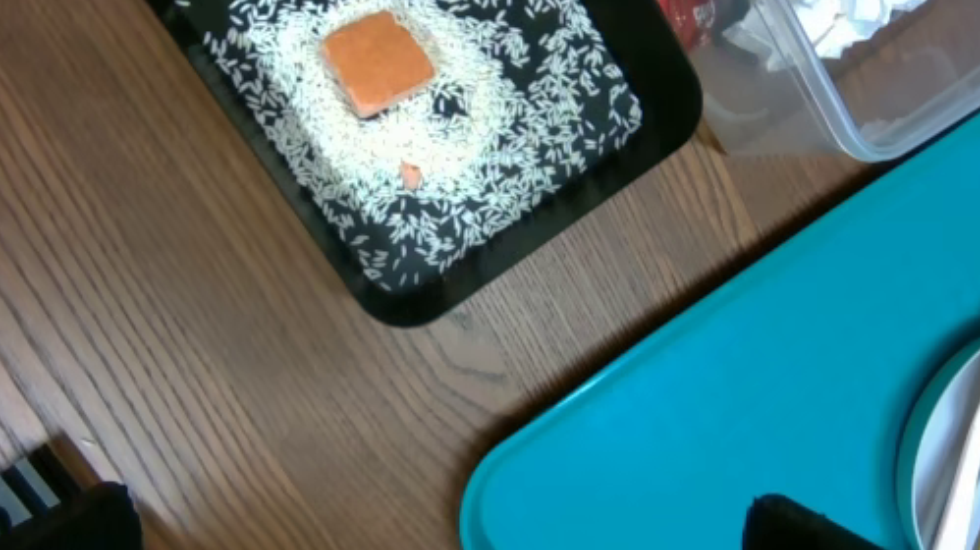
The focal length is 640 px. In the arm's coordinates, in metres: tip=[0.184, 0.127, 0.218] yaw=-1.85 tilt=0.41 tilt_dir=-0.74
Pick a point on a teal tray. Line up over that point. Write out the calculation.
Teal tray: at (751, 405)
Spot straight below the gripper: (352, 317)
Error right in the image ≈ 0.222 m
Error up in the image ≈ -0.053 m
Image right, in the arm's axes = (cos(yaw), sin(yaw)) = (cos(-1.85), sin(-1.85)) = (-0.276, -0.961)
Image up, in the arm's axes = (-sin(yaw), cos(yaw)) = (0.961, -0.276)
Move = error right × image right + error up × image up = 0.222 × (-0.276, -0.961) + (-0.053) × (0.961, -0.276) = (-0.112, -0.199) m
Target = tip + move = (0.184, 0.127) + (-0.112, -0.199) = (0.072, -0.072) m
Distance to move = √((-0.112)² + (-0.199)²) = 0.228 m
Already lined up (within 0.02 m)? 0.228 ≥ 0.02, so no
